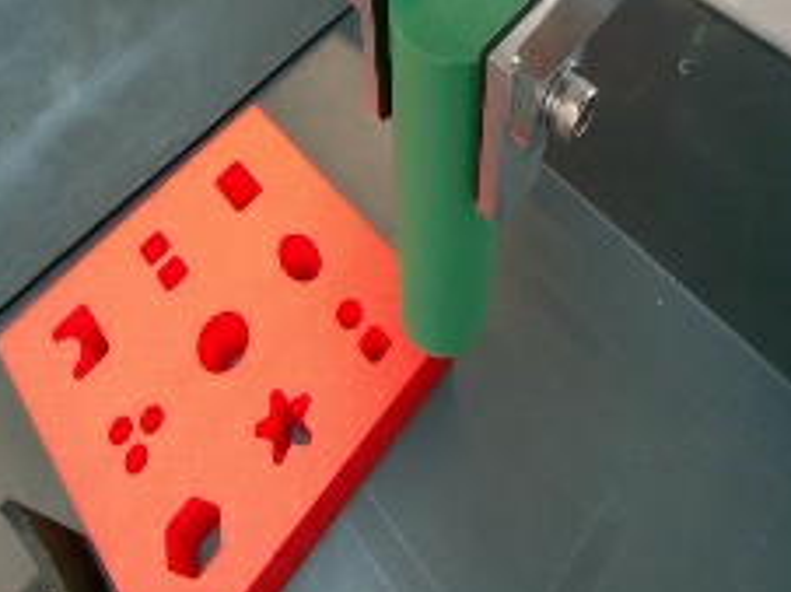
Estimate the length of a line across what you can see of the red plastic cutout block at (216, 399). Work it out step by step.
Real size ≈ 23.1 cm
Endpoints: (87, 257), (328, 521)
Size in the image = √((328 - 87)² + (521 - 257)²) = 357 px
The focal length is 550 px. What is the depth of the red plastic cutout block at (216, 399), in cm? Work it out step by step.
Depth = focal length · real size / size in the image = 550 · 23.1 / 357 = 35.6 cm
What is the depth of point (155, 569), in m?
0.310
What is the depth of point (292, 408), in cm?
35.4
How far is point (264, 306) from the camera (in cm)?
37.8
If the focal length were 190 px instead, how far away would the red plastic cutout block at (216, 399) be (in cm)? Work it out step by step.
Depth = focal length · real size / size in the image = 190 · 23.1 / 357 = 12.3 cm
